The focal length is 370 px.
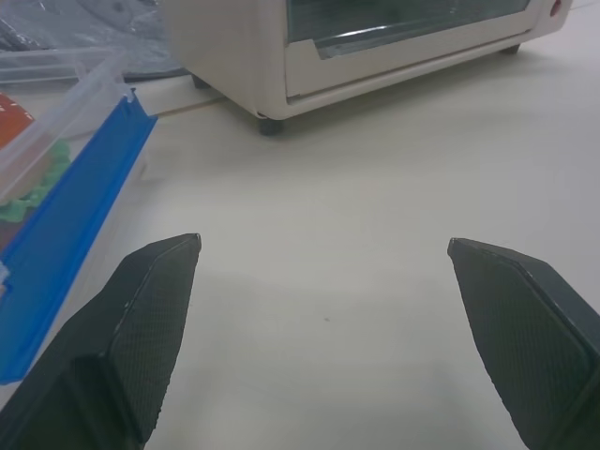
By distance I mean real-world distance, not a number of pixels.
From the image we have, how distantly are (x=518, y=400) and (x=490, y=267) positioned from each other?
0.028 meters

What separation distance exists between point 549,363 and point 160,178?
0.632 ft

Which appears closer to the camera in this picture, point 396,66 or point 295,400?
point 295,400

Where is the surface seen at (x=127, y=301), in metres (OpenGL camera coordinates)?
(-0.030, -0.013, -0.064)

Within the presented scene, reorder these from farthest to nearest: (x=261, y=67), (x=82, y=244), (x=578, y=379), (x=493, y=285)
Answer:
(x=261, y=67), (x=82, y=244), (x=493, y=285), (x=578, y=379)

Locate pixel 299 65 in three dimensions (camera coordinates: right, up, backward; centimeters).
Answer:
(0.0, 8.8, -20.1)

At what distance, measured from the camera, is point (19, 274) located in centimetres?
10.7

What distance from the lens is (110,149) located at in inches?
6.42

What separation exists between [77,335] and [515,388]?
0.081 m

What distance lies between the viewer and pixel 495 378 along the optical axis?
0.079 metres

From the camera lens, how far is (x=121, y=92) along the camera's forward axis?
0.185 meters

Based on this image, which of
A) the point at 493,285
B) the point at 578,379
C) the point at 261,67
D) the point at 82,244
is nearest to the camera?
the point at 578,379

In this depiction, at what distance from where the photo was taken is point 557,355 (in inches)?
2.44

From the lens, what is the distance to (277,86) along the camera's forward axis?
20.1cm

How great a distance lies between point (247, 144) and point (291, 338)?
142 mm

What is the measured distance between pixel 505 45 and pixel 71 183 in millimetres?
302

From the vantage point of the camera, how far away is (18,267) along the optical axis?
107 mm

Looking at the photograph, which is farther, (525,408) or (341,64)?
(341,64)

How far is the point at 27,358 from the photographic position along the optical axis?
0.345 ft

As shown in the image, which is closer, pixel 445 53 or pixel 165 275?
pixel 165 275

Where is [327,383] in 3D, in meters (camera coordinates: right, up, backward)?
(0.008, -0.046, -0.108)

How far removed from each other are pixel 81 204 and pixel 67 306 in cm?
3.8

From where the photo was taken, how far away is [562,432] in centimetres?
6.1
